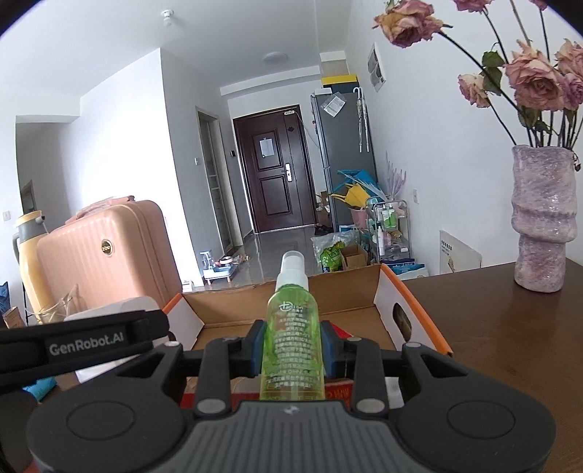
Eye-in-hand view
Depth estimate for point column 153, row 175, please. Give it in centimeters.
241.5 centimeters.
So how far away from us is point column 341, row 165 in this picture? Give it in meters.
2.703 meters.
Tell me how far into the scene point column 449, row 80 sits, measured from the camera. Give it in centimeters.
77.5 centimeters.
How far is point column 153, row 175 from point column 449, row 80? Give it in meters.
2.636 meters.
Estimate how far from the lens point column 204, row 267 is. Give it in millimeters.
2898 millimeters.
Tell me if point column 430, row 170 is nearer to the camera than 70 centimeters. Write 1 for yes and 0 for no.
0
